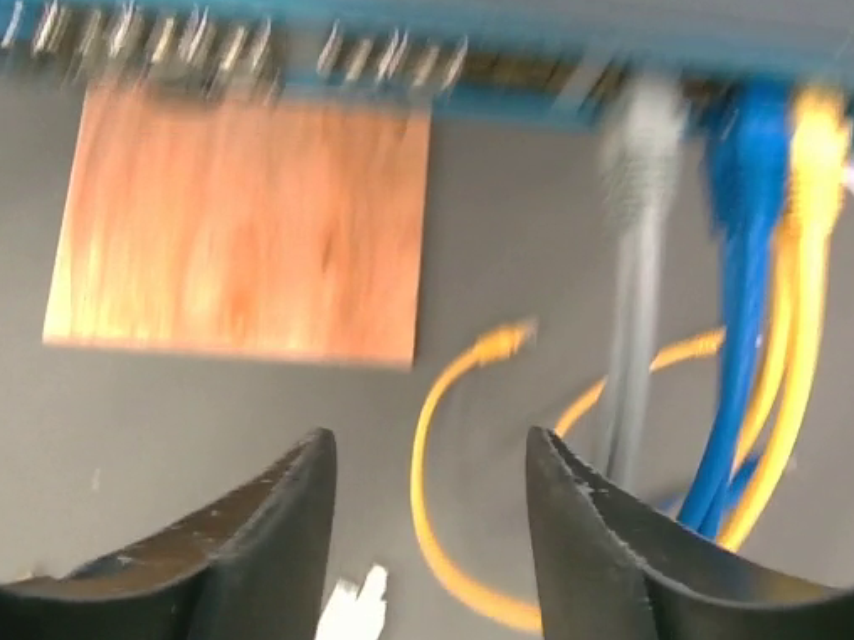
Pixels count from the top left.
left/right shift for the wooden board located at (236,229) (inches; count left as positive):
5.0
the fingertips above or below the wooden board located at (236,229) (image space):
below
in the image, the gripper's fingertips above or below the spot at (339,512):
above
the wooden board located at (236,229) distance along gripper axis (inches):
9.6
